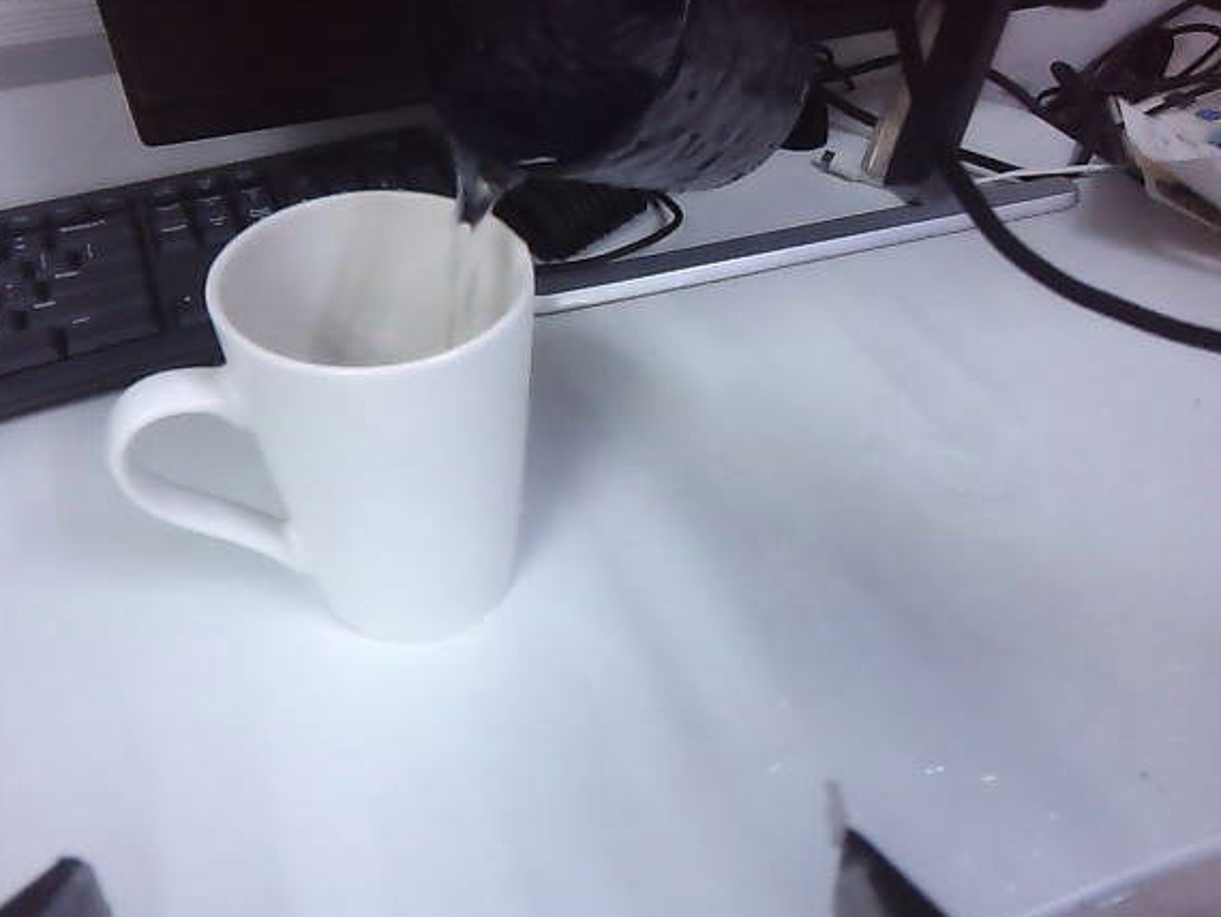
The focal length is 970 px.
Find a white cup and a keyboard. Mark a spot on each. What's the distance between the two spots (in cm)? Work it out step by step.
White cup: at (380, 393), depth ≈ 23.6 cm
Keyboard: at (1, 313), depth ≈ 40.4 cm
Gap in the image plane ≈ 19.2 cm
Depth gap = 40.4 - 23.6 = 16.8 cm
Total distance = sqrt(gap in the image plane^2 + depth gap^2) = sqrt(19.2^2 + 16.8^2) = 25.5 cm
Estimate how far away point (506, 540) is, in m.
0.317
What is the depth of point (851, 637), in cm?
32.9
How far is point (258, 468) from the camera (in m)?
0.382
